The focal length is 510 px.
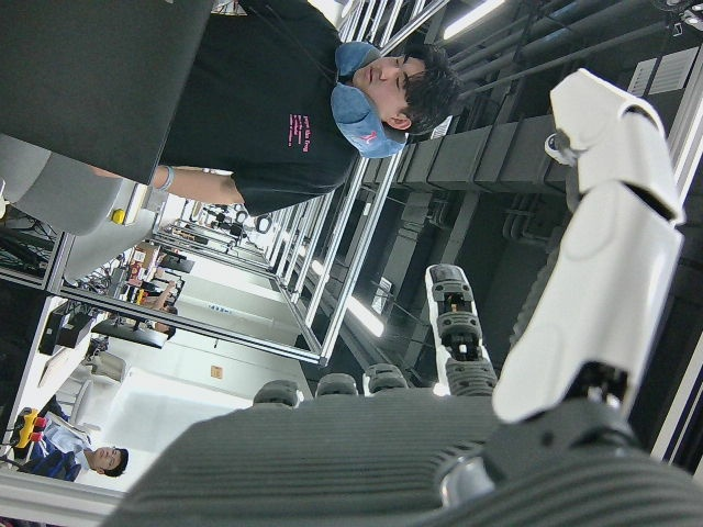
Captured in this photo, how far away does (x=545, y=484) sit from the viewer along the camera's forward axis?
2.60 inches

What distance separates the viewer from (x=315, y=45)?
113.8 centimetres

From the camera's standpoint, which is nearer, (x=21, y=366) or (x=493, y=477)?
(x=493, y=477)

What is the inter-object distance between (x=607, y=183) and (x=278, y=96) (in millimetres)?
1114

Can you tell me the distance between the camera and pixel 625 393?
77 mm

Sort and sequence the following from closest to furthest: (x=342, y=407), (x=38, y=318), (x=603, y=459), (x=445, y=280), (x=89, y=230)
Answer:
(x=603, y=459) < (x=342, y=407) < (x=445, y=280) < (x=89, y=230) < (x=38, y=318)

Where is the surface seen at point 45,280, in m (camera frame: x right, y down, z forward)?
(-1.210, 0.052, 1.999)

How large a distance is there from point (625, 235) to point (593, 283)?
1.0 cm

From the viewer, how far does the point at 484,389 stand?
0.554ft

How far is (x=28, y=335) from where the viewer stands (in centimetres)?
202.6

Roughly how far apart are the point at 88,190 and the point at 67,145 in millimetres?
1382

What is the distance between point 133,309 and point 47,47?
175.3 cm

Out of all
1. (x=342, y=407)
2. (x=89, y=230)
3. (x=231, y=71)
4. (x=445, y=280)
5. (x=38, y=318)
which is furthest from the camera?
(x=38, y=318)

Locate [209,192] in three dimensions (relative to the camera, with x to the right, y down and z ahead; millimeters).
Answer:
(-335, -174, 1188)

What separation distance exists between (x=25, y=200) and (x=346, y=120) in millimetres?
1302

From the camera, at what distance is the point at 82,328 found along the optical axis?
2.246 metres

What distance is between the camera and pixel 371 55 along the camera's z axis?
1.161 m

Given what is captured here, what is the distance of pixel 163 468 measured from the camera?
80 mm

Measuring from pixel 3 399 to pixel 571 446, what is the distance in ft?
8.196

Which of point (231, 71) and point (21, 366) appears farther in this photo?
point (21, 366)

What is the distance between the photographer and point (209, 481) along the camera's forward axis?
0.253 ft

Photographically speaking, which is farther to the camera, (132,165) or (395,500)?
(132,165)

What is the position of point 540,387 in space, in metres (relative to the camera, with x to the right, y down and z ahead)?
(0.029, 0.019, 0.079)
